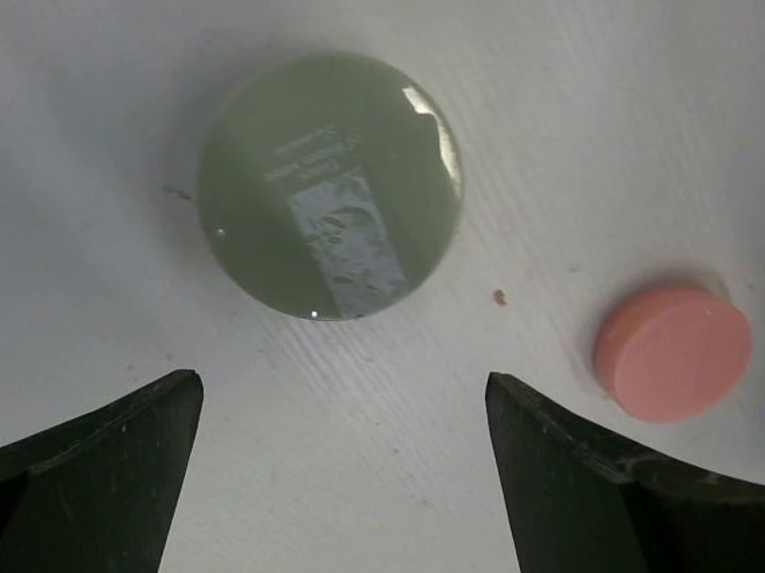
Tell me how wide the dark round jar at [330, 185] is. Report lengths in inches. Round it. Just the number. 3
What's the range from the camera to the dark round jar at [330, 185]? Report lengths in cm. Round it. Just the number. 14
